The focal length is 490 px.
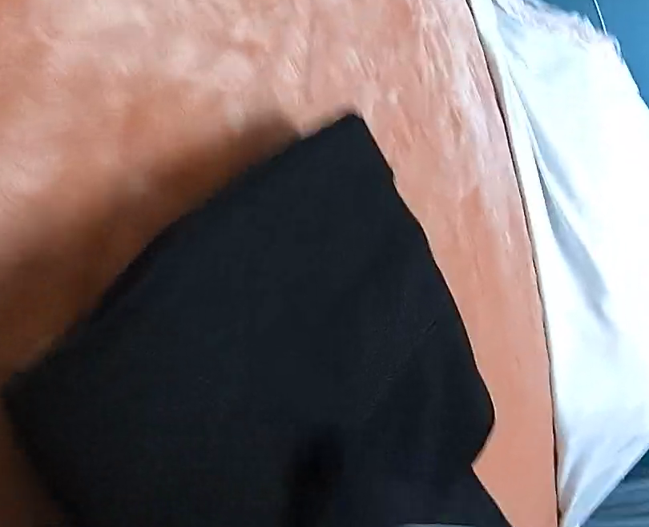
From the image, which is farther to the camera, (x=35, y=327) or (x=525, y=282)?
(x=525, y=282)

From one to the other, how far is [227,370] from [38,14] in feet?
0.338

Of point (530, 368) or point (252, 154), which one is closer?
point (252, 154)

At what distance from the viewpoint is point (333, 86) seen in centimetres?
24.2

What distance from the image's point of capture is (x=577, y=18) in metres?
1.343

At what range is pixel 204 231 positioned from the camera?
113mm

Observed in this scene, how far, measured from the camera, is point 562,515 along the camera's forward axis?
122.9cm

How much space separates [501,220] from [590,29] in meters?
1.186

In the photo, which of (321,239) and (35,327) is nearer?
(35,327)

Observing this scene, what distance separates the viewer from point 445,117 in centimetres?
44.8

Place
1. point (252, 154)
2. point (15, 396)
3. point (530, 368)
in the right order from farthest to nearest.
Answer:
point (530, 368) → point (252, 154) → point (15, 396)

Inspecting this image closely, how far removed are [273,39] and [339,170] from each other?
8.1 centimetres

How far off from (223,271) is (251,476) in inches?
1.81

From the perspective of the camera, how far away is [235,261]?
0.117 meters

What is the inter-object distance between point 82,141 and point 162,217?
1.24 inches

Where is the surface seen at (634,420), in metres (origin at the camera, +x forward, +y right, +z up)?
(1.110, 0.849, -0.381)

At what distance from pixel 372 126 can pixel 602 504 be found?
2.881 m

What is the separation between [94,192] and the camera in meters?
0.114

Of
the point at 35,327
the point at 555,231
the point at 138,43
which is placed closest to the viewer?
the point at 35,327

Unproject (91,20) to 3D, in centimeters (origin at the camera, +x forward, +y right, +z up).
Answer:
(11.8, -6.2, 7.1)

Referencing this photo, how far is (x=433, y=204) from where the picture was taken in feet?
1.160

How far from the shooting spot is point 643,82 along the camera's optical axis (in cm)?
150.5

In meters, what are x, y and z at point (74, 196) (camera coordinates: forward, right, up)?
(0.108, -0.059, 0.017)
